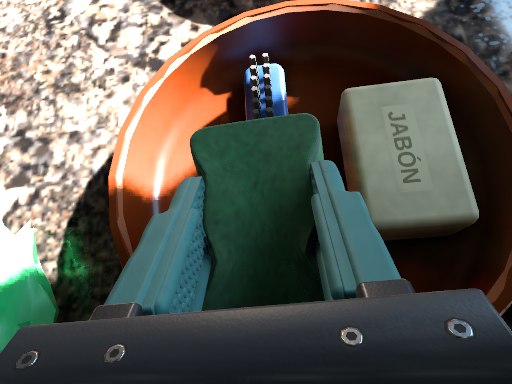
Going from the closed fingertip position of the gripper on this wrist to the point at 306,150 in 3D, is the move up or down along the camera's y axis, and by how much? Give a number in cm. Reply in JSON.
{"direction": "up", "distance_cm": 2.0}

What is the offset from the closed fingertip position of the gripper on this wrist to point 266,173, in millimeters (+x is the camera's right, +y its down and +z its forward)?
(3, -10, -6)

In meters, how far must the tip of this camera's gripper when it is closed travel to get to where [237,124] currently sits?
0.037

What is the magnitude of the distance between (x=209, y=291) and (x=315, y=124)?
0.281 ft

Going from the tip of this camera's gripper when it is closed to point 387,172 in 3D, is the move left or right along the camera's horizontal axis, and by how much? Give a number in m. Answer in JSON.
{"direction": "right", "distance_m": 0.065}

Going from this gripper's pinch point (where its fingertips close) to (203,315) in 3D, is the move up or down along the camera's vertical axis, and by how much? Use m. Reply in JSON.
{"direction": "down", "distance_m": 0.023}

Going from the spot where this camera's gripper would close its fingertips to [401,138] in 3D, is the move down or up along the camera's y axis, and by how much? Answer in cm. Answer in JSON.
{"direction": "up", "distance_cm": 3.0}

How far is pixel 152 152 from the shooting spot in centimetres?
22.2

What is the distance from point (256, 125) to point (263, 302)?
0.081 m

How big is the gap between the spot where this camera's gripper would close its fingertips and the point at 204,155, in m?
0.032

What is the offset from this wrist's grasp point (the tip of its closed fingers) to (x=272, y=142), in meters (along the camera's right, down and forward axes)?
(0.006, -0.025, 0.000)

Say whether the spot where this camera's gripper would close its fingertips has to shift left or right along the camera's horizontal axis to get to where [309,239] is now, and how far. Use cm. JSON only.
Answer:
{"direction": "right", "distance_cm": 1.9}

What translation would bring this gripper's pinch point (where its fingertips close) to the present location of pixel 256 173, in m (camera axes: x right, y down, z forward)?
(-0.002, -0.010, -0.005)

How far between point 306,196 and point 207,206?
4.2cm

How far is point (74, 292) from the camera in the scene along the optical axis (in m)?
0.214

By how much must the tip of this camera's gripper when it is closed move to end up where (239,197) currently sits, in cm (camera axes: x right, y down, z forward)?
(-0.9, 0.1, -1.0)

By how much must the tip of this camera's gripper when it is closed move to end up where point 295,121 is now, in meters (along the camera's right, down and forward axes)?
(0.017, -0.035, 0.002)

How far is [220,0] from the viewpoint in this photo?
283mm

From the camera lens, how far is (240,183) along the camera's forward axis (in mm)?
147

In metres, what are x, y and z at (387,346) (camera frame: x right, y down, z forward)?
(0.022, 0.026, 0.055)
